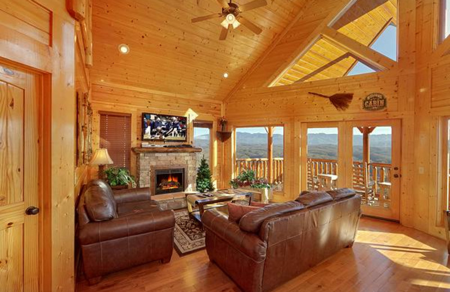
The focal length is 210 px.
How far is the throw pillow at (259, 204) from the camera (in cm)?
271.9
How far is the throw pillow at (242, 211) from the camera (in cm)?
234.0
